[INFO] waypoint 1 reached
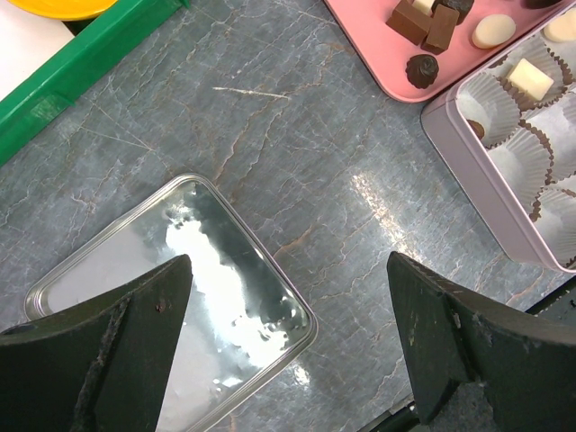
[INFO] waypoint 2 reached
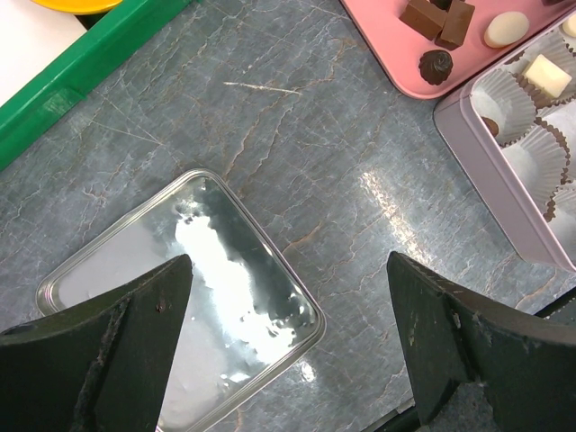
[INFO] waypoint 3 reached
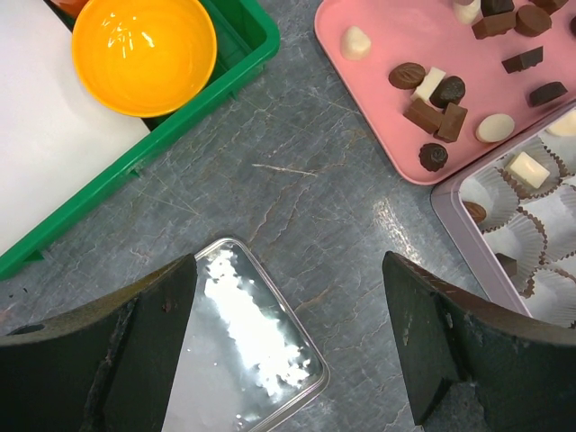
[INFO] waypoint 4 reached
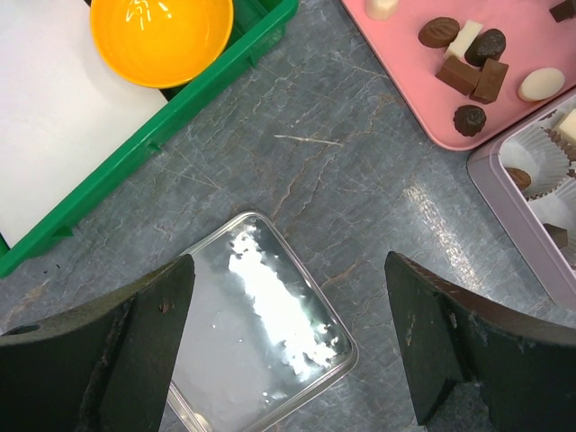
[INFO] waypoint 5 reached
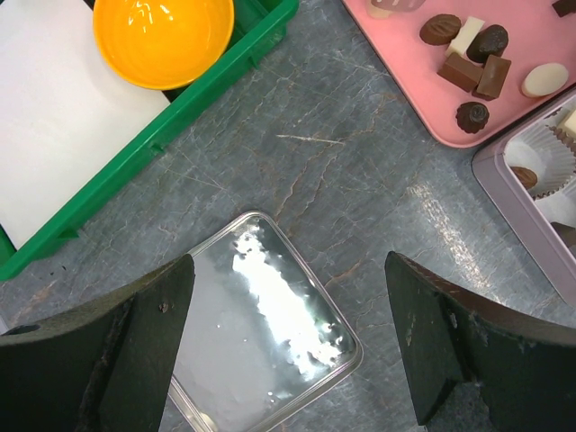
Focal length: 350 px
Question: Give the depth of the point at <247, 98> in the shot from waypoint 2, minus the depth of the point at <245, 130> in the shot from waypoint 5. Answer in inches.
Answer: -1.9

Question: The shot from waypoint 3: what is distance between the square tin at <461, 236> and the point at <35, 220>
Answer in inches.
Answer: 16.5

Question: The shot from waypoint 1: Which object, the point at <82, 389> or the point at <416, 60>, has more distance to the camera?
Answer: point at <416, 60>

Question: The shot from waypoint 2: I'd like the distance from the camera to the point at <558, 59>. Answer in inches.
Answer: 11.7

